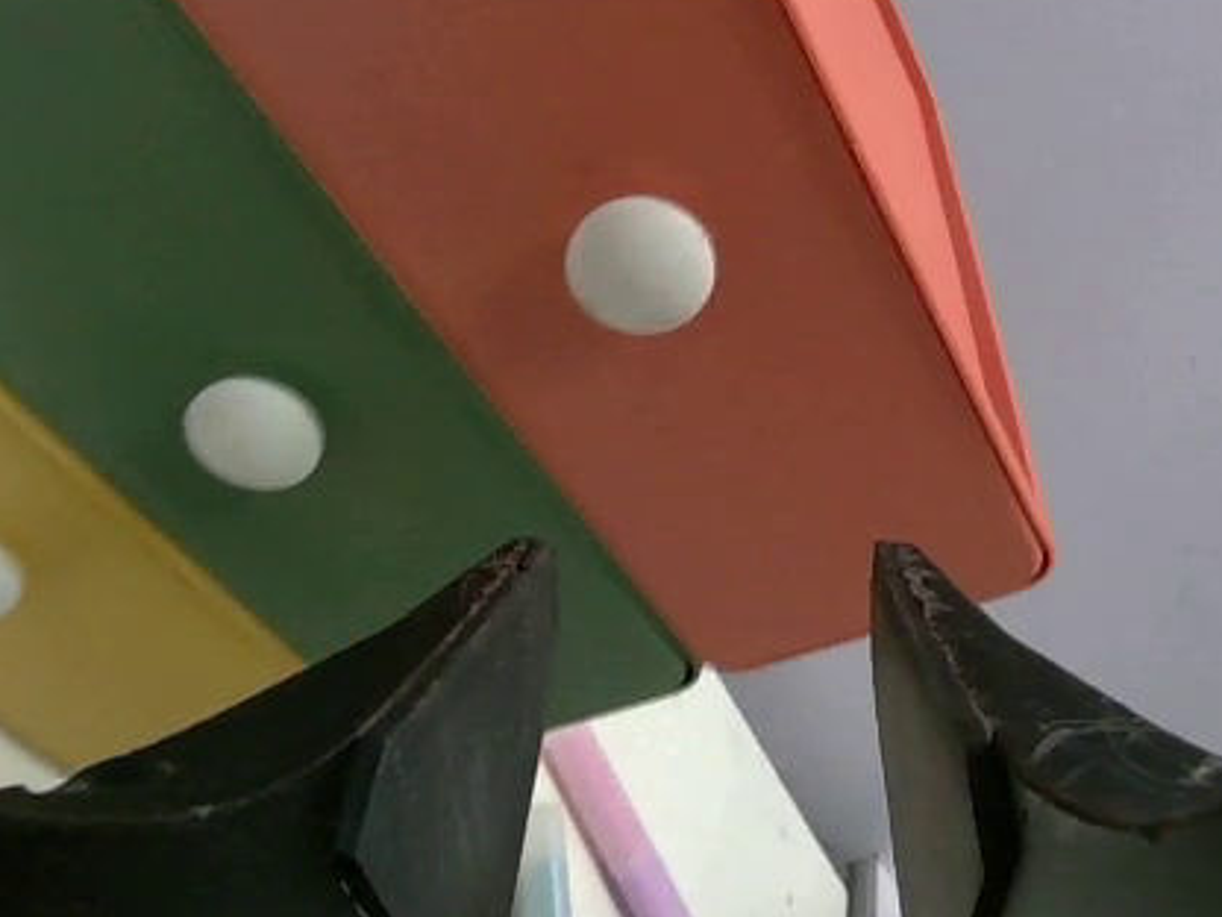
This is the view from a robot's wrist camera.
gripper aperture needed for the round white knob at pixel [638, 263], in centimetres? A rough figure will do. 2
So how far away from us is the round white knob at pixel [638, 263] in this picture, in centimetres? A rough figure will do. 17
